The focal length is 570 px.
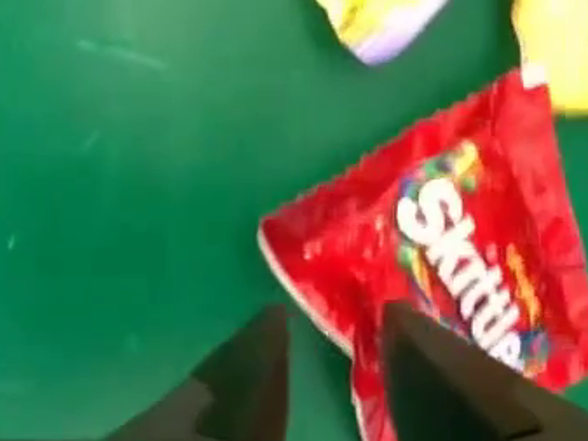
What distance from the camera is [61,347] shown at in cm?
10.6

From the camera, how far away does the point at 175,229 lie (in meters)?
0.111

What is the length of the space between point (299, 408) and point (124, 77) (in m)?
0.080

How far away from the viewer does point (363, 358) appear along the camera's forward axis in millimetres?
120

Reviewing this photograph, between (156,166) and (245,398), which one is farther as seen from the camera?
(156,166)

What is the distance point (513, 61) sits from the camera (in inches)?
5.24

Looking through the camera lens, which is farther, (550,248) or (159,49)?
(550,248)

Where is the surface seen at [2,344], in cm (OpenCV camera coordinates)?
(-5.3, 2.3, 10.2)

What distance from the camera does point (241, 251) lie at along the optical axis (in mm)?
116

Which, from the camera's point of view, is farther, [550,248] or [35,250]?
[550,248]

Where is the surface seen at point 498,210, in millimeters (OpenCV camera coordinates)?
(46, -2, 128)

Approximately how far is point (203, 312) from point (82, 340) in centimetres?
2.4

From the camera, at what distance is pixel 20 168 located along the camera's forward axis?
0.099 meters

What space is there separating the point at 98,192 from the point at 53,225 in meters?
0.010

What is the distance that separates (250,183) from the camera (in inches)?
4.51

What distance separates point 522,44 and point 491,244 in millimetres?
46

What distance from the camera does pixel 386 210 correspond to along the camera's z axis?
0.118 metres

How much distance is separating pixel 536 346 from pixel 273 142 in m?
0.083

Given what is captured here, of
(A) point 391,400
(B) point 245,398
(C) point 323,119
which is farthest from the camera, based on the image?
(C) point 323,119

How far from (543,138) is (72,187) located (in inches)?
4.02

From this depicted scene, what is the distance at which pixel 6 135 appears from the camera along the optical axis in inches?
3.83

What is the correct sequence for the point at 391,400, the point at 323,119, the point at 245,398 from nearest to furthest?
the point at 245,398, the point at 391,400, the point at 323,119

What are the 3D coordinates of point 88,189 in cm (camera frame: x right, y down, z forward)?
(-3.8, -0.6, 10.4)
